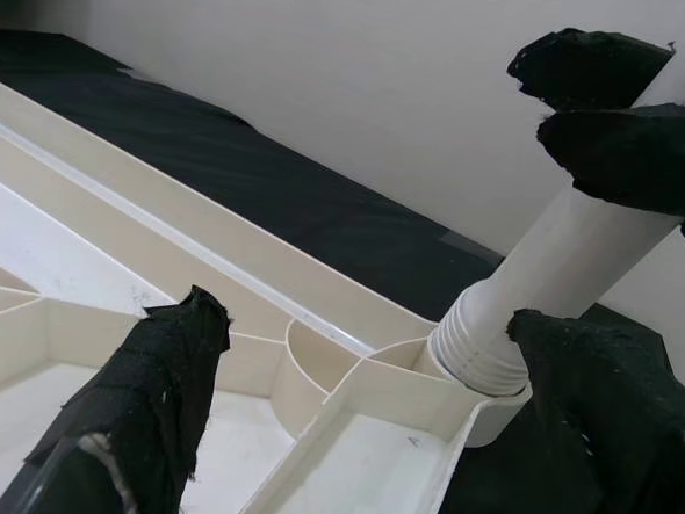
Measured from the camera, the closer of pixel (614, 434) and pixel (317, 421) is pixel (614, 434).
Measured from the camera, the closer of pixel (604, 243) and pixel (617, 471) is pixel (617, 471).
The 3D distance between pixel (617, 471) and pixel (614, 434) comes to 0.5 cm.
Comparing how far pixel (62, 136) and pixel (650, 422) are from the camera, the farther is pixel (62, 136).
